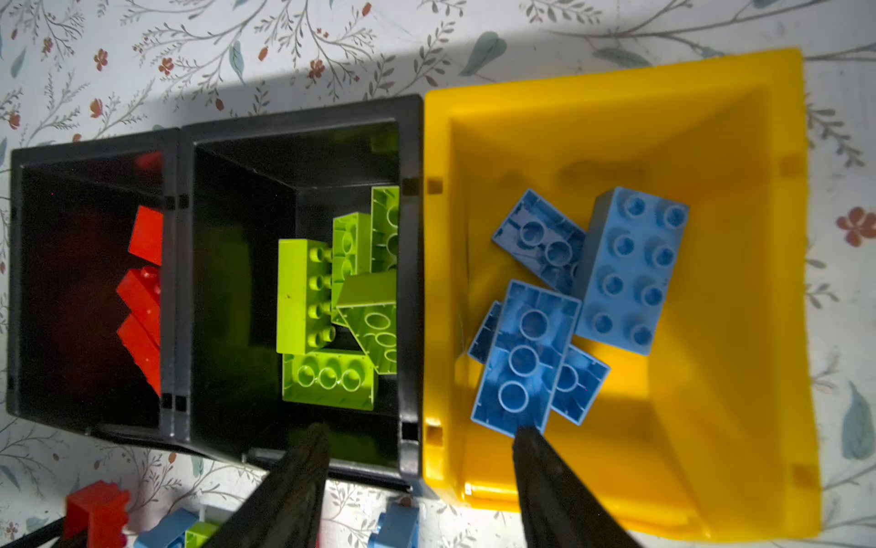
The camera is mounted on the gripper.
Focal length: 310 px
Which direction, right or left, do you sweep the blue brick located at (x=536, y=234) to get it closer to the gripper, as the camera sees it? left
If the robot kept only the right half of the image, would the black container located at (x=272, y=174) still be visible? no
Tallying items from right to left across the image, does the blue brick located at (x=536, y=234) get tallied before the green brick located at (x=326, y=377)? yes
